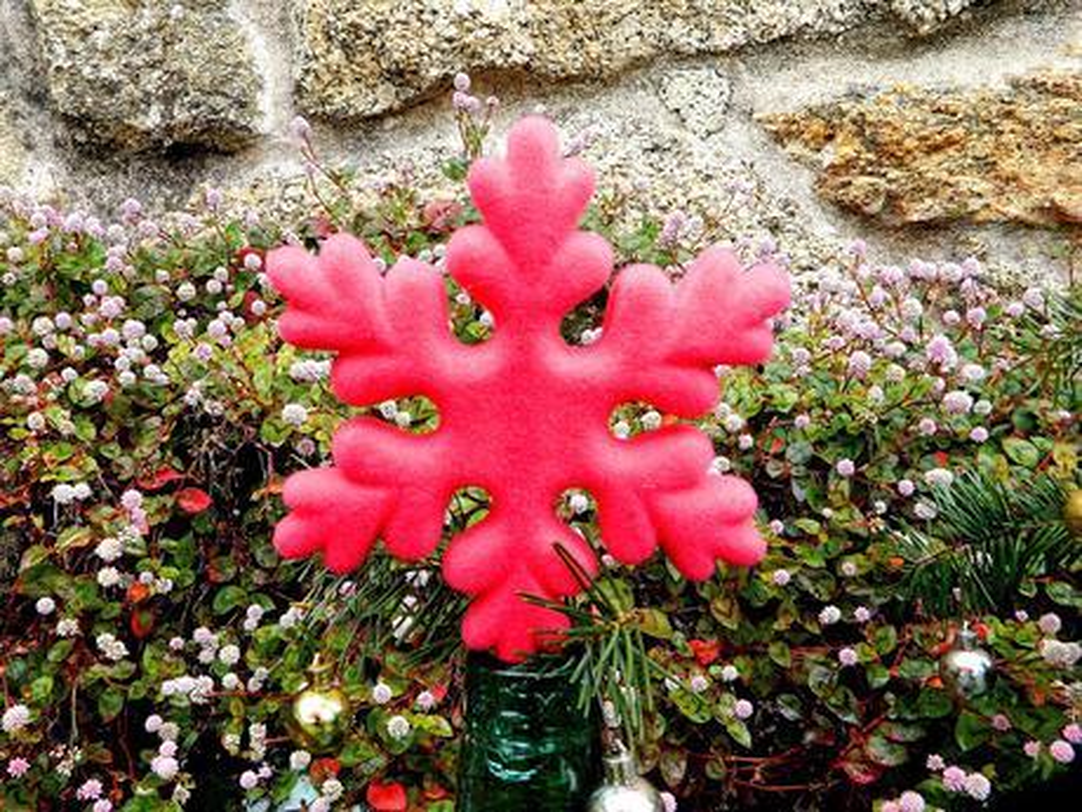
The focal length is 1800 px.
Less than 50 centimetres between the lens and the gold bauble at 318,714?

no

How much is the distance from the silver bauble at 967,667 to the gold bauble at 318,714 (centimetres)? Round it. Write numbers in words.

twenty-five centimetres

quick check: the silver bauble at 967,667 or the snowflake ornament closer to cam?

the snowflake ornament

